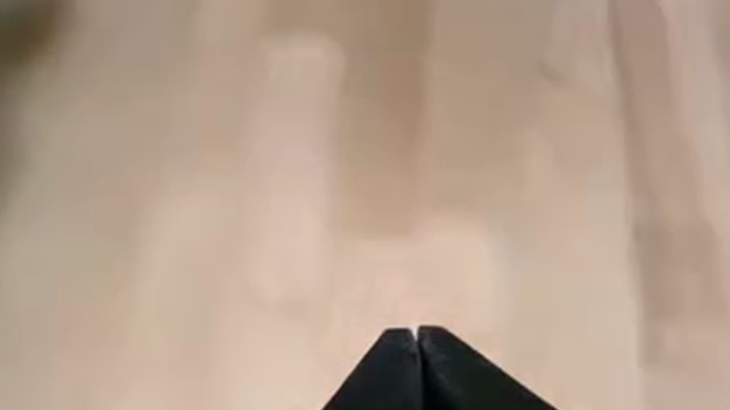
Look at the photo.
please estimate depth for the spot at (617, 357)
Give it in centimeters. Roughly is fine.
The camera is 30 cm from the spot at (617, 357).

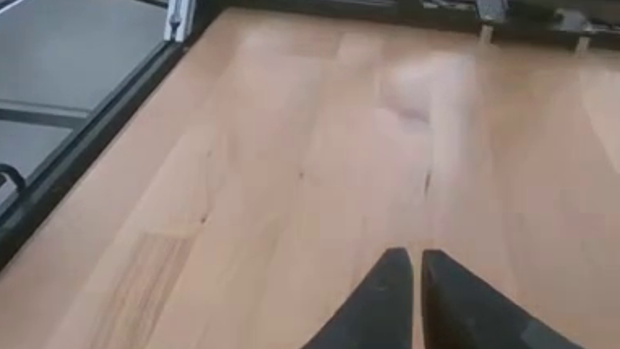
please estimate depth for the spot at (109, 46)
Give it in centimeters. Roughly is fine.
The camera is 248 cm from the spot at (109, 46).

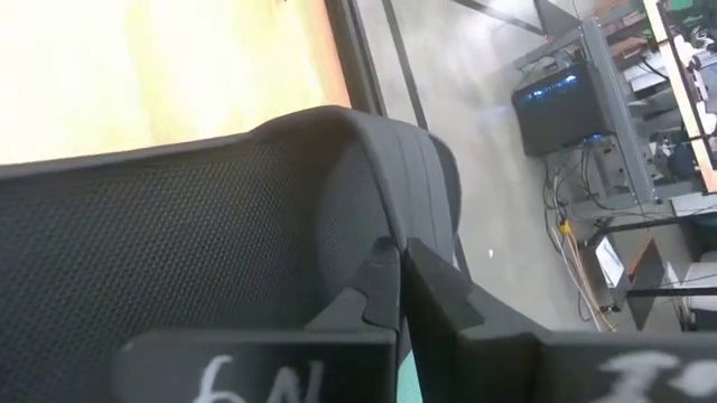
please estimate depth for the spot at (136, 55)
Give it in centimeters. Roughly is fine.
The camera is 17 cm from the spot at (136, 55).

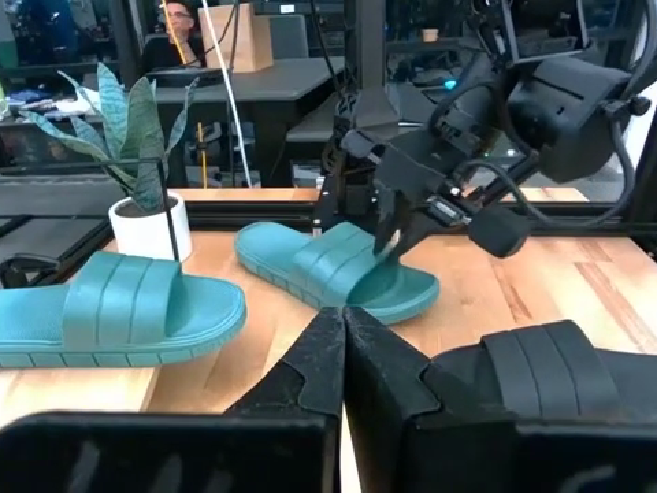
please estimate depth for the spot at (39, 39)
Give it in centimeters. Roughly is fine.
The camera is 305 cm from the spot at (39, 39).

